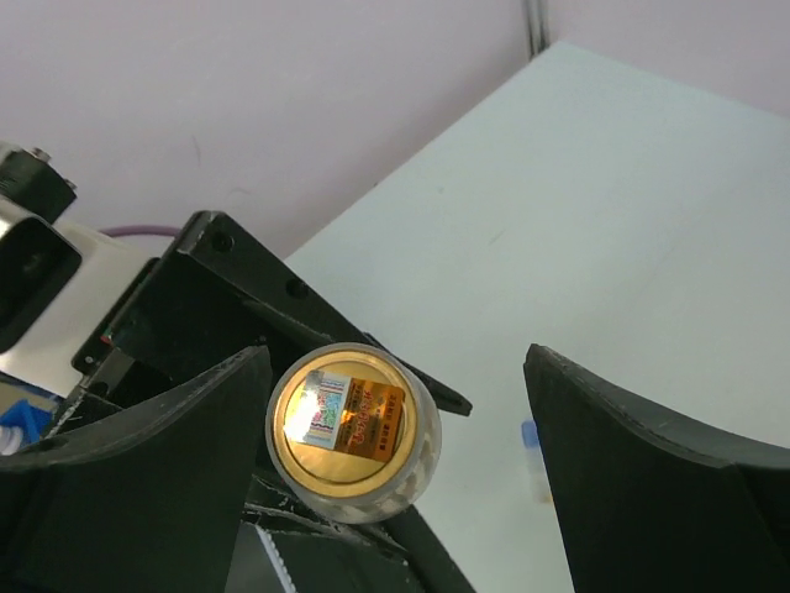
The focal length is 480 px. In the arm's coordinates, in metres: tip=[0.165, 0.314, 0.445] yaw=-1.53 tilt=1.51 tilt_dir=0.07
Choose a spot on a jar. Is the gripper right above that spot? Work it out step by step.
Jar: at (352, 419)
Where the gripper would land: (540, 547)
Gap right in the image ≈ -0.006 m
Gap up in the image ≈ -0.027 m, ignoring height (the point only appears above the landing spot because of the viewpoint)
Image right, in the arm's axes = (cos(yaw), sin(yaw)) = (cos(-1.53), sin(-1.53)) = (0.041, -0.999)
Image up, in the arm's axes = (-sin(yaw), cos(yaw)) = (0.999, 0.041)
Move = gap right × image right + gap up × image up = -0.006 × (0.041, -0.999) + (-0.027) × (0.999, 0.041) = (-0.027, 0.005) m
Goal = tip + move = (0.165, 0.314) + (-0.027, 0.005) = (0.138, 0.319) m
Length of the move = √((-0.027)² + 0.005²) = 0.027 m
Lined up (within 0.02 m)? 0.027 ≥ 0.02, so no
